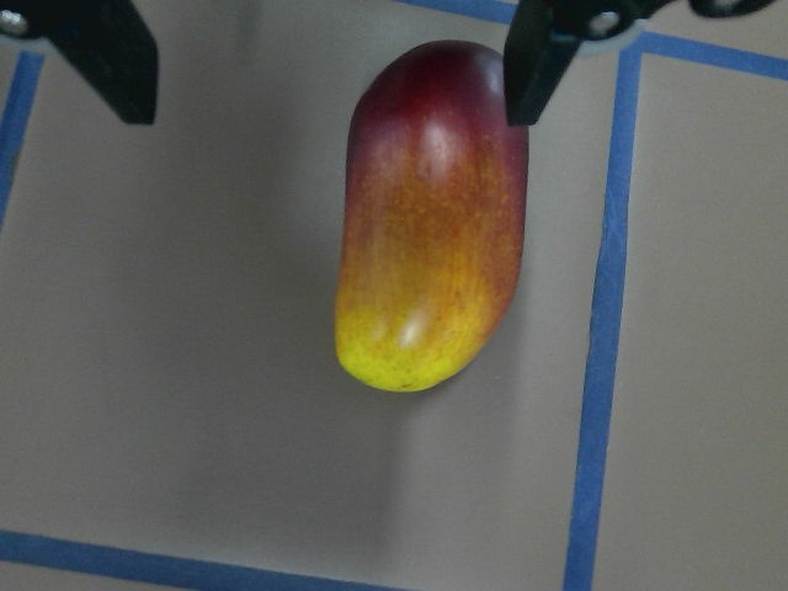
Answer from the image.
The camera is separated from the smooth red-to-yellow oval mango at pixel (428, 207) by 171 mm.
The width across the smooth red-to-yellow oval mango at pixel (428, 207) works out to 58 mm.
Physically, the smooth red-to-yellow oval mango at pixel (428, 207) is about 111 mm in length.
